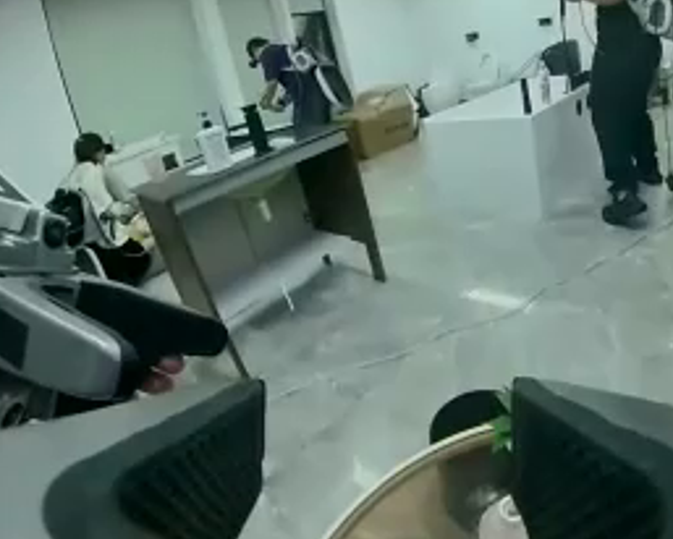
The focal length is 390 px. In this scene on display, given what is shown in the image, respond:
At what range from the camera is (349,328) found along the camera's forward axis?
164.5cm

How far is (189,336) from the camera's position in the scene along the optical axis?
0.852 ft

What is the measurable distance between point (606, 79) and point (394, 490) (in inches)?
77.60

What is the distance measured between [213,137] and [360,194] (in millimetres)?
690

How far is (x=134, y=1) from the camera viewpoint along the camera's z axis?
11.255ft

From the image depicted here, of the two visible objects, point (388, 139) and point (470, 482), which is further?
point (388, 139)

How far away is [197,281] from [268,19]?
14.389 ft

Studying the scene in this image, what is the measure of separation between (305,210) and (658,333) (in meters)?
1.657

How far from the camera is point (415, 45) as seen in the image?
5.532 metres

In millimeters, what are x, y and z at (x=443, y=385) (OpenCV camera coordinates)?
(331, 376, 1229)

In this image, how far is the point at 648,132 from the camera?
1709 mm

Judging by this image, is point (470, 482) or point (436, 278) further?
point (436, 278)

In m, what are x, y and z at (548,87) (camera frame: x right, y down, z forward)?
(1.148, -0.962, 1.799)

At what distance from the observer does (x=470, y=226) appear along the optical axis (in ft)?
6.907

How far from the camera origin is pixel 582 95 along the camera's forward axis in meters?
2.013

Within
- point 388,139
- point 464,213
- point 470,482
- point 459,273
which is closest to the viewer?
point 470,482

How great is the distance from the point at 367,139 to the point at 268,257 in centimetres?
259.2

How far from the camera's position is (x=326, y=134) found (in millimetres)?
1486

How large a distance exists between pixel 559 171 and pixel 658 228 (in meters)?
0.616

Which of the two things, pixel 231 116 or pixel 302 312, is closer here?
pixel 302 312

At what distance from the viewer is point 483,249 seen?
6.100 feet

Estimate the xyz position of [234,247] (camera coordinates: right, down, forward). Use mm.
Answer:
(-481, -97, 1860)

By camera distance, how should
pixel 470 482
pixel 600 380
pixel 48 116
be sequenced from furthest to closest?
pixel 48 116 → pixel 600 380 → pixel 470 482
